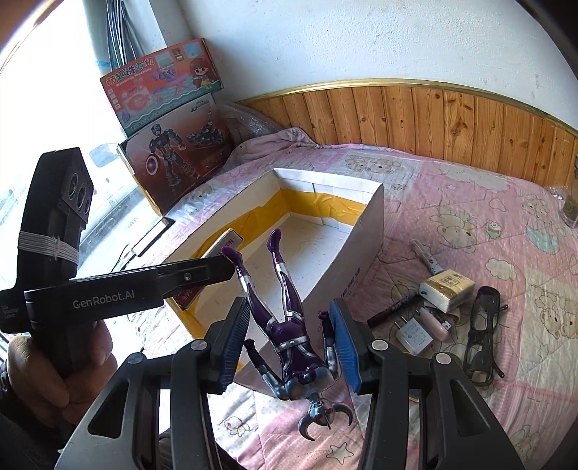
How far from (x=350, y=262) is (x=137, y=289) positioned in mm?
224

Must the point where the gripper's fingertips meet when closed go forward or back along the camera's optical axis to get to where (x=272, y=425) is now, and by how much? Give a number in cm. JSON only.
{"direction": "forward", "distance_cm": 7.7}

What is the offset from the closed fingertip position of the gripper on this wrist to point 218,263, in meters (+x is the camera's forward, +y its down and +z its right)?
(0.017, -0.024, -0.049)

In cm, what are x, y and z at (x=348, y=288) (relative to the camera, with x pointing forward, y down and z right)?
(27.8, 5.6, 7.7)

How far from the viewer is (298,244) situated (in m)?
0.42

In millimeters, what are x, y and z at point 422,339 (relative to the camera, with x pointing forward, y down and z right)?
(218, 115, 162)

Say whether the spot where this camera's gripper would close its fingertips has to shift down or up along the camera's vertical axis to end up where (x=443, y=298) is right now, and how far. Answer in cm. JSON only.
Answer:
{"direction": "down", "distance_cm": 2.8}

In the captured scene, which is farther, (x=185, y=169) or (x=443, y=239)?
(x=185, y=169)

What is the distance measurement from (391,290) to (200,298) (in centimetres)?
32.3

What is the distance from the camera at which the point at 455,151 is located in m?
0.46

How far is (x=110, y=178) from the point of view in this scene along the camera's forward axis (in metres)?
3.12

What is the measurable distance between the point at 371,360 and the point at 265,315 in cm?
5.8

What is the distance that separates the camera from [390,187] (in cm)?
47.3

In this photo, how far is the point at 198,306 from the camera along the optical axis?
372mm

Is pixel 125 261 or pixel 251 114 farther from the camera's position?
pixel 251 114

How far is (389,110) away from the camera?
0.51 metres

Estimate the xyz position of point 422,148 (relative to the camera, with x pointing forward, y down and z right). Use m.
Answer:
(0.531, -0.289, 0.398)

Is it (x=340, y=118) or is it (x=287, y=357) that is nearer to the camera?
(x=287, y=357)

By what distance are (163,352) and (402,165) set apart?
2.329ft

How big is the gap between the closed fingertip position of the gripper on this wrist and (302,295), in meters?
0.22

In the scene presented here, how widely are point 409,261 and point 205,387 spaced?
0.35 m

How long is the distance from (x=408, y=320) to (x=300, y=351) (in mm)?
233

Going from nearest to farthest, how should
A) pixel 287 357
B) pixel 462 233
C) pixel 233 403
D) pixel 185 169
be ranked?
pixel 287 357 < pixel 233 403 < pixel 462 233 < pixel 185 169

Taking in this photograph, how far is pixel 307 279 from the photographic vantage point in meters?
0.36

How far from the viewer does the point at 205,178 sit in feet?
2.73

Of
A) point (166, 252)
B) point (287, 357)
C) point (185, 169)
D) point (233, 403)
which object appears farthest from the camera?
point (185, 169)

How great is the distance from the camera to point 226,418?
221 millimetres
